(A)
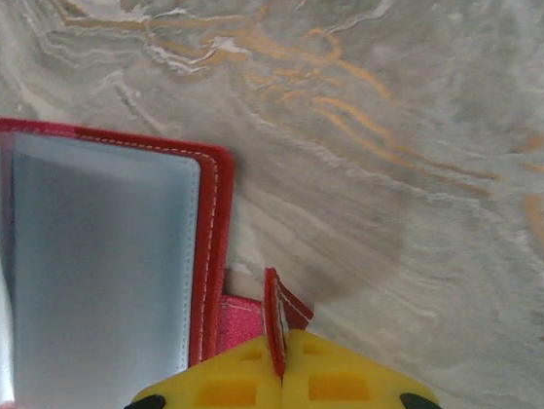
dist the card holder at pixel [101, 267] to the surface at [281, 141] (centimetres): 6.3
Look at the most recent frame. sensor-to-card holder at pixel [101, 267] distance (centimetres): 10.9
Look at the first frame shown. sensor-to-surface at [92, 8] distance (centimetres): 11.4
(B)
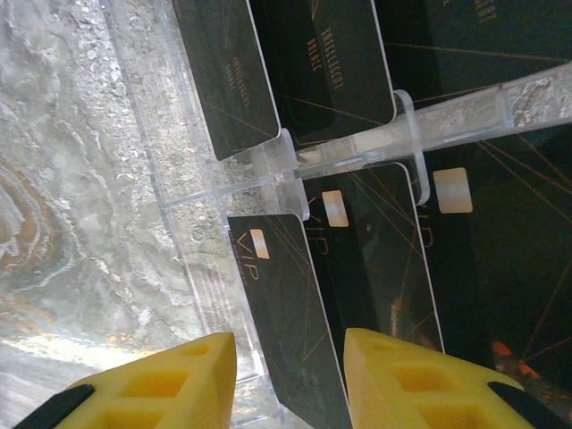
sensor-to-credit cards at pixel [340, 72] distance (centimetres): 8.7
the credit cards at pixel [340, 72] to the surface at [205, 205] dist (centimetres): 10.1
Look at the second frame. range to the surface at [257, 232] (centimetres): 12.2
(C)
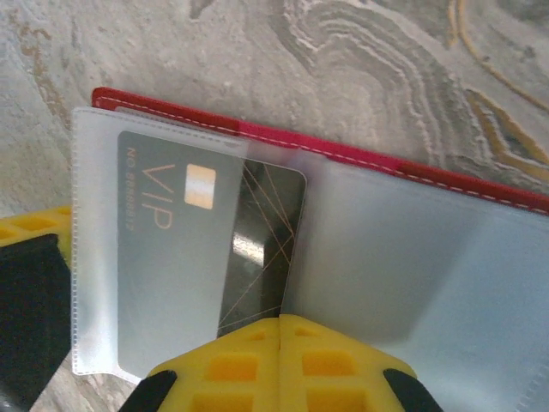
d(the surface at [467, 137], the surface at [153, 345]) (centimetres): 11.1
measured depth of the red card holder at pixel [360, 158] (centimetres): 8.1
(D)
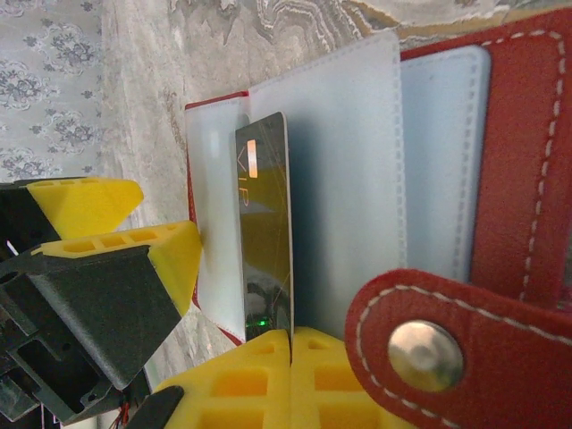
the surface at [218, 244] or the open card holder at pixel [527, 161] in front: open card holder at pixel [527, 161]
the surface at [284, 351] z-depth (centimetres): 7.7
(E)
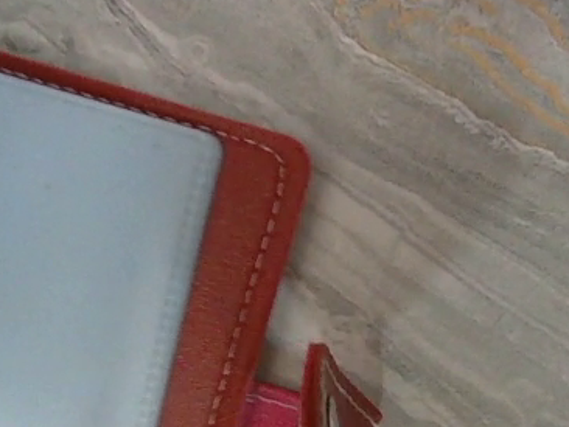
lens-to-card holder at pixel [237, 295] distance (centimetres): 10.2
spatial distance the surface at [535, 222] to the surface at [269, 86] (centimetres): 4.8
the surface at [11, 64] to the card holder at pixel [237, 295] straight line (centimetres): 5.6
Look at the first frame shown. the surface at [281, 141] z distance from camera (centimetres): 9.5
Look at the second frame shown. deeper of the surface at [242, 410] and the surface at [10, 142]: surface at [242, 410]
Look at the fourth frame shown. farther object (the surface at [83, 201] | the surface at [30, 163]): surface at [30, 163]
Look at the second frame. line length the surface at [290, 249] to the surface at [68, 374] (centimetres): 14.3
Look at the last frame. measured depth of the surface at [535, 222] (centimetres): 9.3
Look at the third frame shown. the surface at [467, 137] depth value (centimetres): 7.1
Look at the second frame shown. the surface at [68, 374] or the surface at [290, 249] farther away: surface at [68, 374]
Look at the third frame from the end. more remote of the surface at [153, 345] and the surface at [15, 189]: surface at [15, 189]
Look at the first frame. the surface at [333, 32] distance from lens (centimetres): 8.6
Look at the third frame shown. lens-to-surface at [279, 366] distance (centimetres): 6.5
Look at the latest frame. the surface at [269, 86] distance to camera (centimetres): 10.1
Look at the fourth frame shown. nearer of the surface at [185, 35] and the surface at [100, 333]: surface at [100, 333]
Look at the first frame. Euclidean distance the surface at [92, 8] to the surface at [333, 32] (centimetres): 7.6
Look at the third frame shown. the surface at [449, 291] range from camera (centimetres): 7.5
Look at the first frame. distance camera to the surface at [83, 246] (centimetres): 11.1
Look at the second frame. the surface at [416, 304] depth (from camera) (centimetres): 8.8
